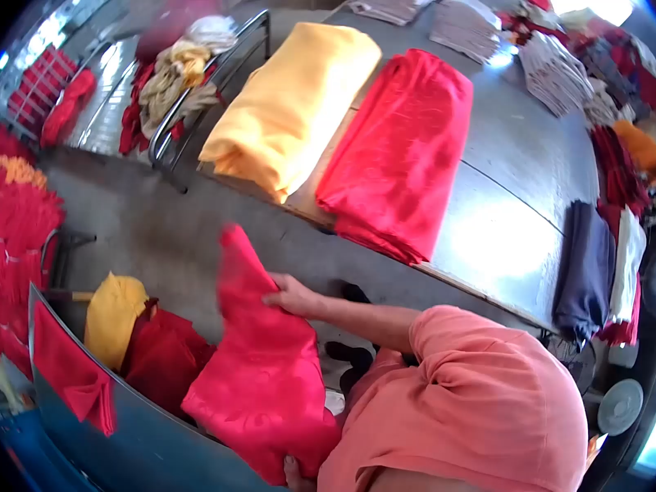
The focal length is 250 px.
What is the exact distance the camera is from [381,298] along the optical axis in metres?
1.304

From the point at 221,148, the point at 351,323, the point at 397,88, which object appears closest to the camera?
the point at 351,323

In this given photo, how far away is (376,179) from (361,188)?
0.044 meters

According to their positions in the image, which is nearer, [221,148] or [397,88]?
[221,148]

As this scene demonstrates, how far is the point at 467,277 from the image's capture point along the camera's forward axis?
620 mm

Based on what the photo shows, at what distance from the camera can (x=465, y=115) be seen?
0.635m

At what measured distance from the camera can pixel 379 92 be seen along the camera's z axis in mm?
661

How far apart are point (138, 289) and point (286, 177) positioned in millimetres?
1059

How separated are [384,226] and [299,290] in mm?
253

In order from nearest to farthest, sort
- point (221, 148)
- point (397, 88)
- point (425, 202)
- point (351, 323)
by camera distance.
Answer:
point (351, 323) < point (221, 148) < point (425, 202) < point (397, 88)

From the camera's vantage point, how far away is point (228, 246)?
0.506 metres

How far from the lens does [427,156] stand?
1.944 feet

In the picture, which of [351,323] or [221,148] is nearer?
[351,323]

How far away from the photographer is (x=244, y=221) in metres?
1.334

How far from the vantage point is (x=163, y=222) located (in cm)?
126.1

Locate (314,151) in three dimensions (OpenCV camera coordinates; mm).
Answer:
(-32, -221, 564)

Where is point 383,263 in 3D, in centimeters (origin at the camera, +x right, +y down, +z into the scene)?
(28.5, 9.0, 127.0)

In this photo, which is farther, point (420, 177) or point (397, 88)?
point (397, 88)

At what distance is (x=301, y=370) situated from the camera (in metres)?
0.347

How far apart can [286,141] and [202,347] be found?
0.951 m

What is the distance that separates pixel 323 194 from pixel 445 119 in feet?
1.414

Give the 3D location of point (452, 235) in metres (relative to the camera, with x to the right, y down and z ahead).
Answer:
(0.344, -0.029, 0.639)

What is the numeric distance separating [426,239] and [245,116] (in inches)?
19.97
